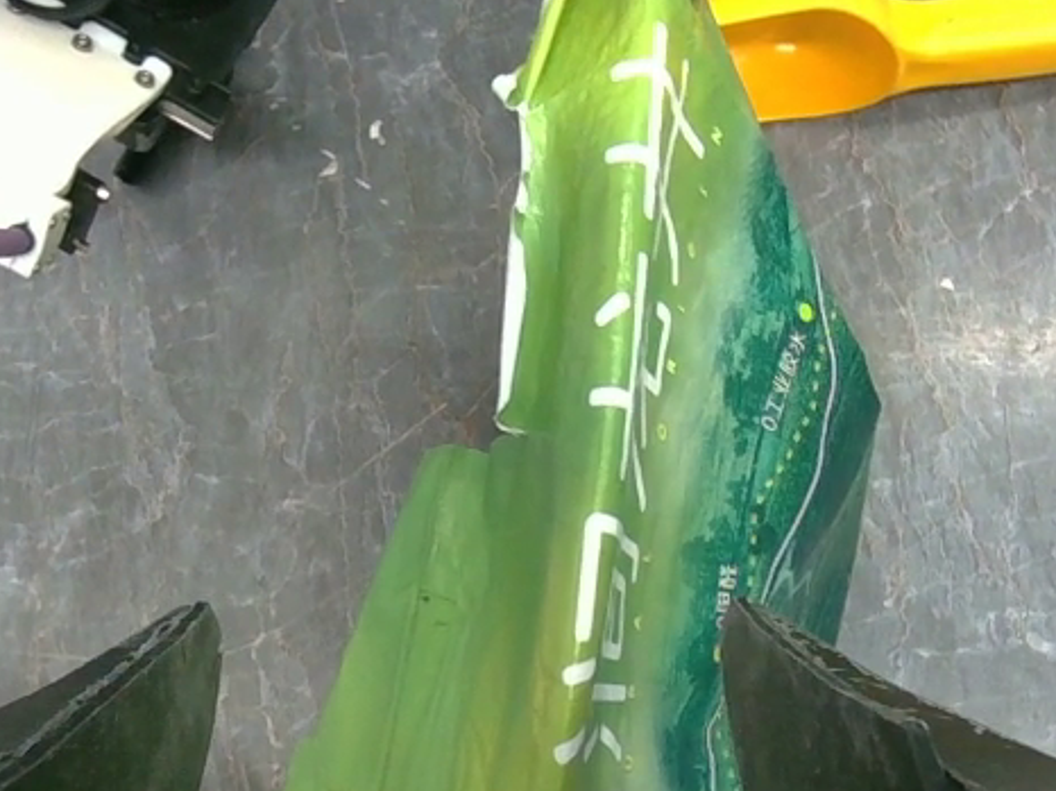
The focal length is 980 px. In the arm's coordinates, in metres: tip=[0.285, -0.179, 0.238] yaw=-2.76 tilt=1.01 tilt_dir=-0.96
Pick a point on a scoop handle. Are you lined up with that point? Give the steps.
Scoop handle: at (984, 37)
Going straight down, the gripper lands at: (526, 622)
Error right in the image ≈ 0.105 m
Error up in the image ≈ 0.184 m
Image right, in the arm's axes = (cos(yaw), sin(yaw)) = (cos(-2.76), sin(-2.76)) = (-0.928, -0.372)
Image up, in the arm's axes = (-sin(yaw), cos(yaw)) = (0.372, -0.928)
Move = error right × image right + error up × image up = 0.105 × (-0.928, -0.372) + 0.184 × (0.372, -0.928) = (-0.029, -0.210) m
Target = tip + move = (0.285, -0.179) + (-0.029, -0.210) = (0.256, -0.389) m
Length of the move = √((-0.029)² + (-0.210)²) = 0.212 m
Lined up (within 0.02 m)? 0.212 ≥ 0.02, so no
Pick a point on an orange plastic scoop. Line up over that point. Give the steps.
Orange plastic scoop: at (837, 44)
Going straight down, the gripper lands at: (526, 622)
Error right in the image ≈ 0.059 m
Error up in the image ≈ 0.185 m
Image right, in the arm's axes = (cos(yaw), sin(yaw)) = (cos(-2.76), sin(-2.76)) = (-0.928, -0.372)
Image up, in the arm's axes = (-sin(yaw), cos(yaw)) = (0.372, -0.928)
Move = error right × image right + error up × image up = 0.059 × (-0.928, -0.372) + 0.185 × (0.372, -0.928) = (0.014, -0.194) m
Target = tip + move = (0.285, -0.179) + (0.014, -0.194) = (0.299, -0.373) m
Length of the move = √(0.014² + (-0.194)²) = 0.195 m
Lined up before moving (within 0.02 m)? 0.195 ≥ 0.02, so no
